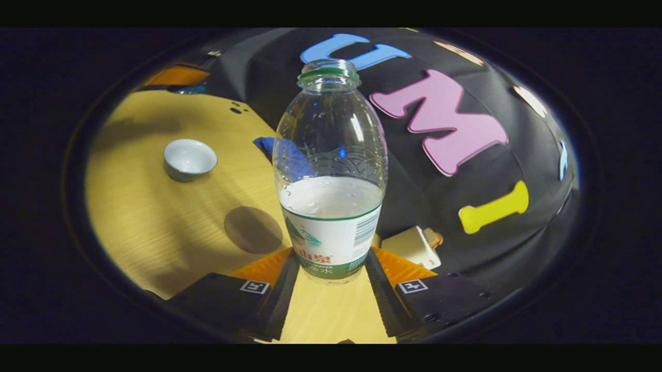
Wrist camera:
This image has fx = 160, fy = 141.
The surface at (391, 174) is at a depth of 45.0cm.
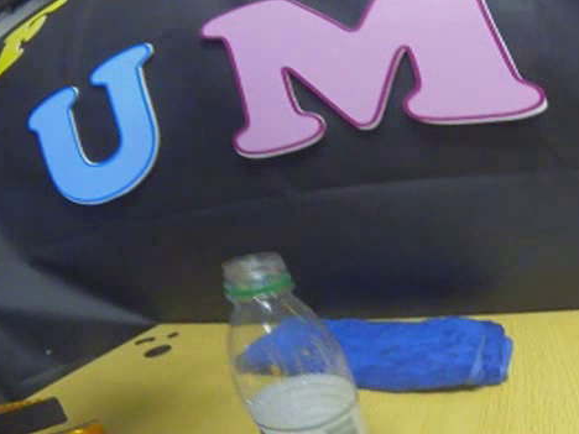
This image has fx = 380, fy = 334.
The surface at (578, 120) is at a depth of 35.3cm.
